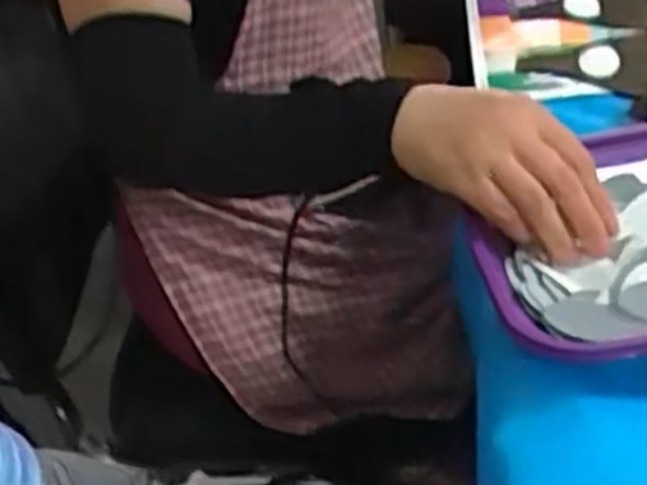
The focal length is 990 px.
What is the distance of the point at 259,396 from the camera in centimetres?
92.8

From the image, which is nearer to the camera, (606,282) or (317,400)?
(606,282)

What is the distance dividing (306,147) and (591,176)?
180 millimetres

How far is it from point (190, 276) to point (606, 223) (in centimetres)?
44.4

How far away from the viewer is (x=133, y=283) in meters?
0.941

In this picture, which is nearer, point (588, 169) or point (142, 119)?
point (588, 169)

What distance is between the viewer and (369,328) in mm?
893

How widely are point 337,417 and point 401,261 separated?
16.0 cm

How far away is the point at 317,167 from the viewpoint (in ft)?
2.049

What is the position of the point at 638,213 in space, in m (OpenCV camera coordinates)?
(0.183, -0.017, 0.569)

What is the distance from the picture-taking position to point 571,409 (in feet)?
1.543

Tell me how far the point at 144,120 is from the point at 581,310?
1.099 feet

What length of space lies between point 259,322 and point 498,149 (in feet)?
1.356

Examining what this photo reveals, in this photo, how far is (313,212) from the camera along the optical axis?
882 millimetres

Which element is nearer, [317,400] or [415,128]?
[415,128]

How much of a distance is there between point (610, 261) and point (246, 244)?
407 mm

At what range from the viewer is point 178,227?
2.907 ft

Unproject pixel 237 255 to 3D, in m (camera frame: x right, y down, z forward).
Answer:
(-0.077, 0.012, 0.887)

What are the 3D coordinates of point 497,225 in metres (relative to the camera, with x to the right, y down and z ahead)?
(0.094, -0.009, 0.531)

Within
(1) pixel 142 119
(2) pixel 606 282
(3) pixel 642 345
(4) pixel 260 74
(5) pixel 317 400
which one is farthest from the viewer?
(5) pixel 317 400

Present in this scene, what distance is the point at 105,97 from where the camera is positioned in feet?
2.253

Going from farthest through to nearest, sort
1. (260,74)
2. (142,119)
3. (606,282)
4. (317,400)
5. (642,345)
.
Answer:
(317,400) > (260,74) > (142,119) > (606,282) > (642,345)

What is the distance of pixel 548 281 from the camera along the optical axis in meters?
0.524
